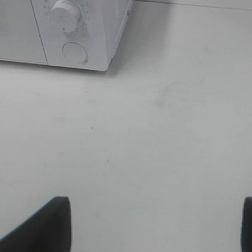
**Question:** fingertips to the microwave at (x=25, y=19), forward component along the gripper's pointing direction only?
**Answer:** roughly 0.399 m

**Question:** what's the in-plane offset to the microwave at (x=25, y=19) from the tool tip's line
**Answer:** 0.171 m to the left, then 0.044 m up

